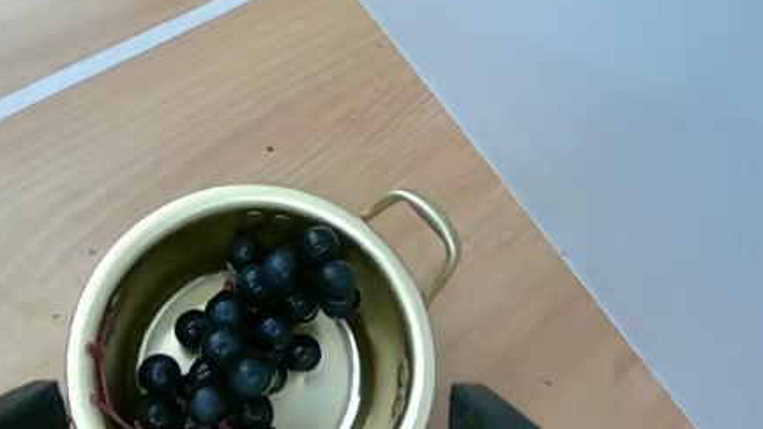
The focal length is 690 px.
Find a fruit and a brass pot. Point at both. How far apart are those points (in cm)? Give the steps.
Fruit: at (193, 327), depth ≈ 35.9 cm
Brass pot: at (354, 415), depth ≈ 36.2 cm
Difference in the image plane ≈ 9.7 cm
Depth difference = 36.2 − 35.9 = 0.3 cm
Distance = √(difference in the image plane² + depth difference²) = √(9.7² + 0.3²) = 9.7 cm
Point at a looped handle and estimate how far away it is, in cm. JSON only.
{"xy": [440, 225], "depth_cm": 32.6}
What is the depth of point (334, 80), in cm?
45.1
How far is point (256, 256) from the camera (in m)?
0.35
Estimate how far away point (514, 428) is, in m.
0.10
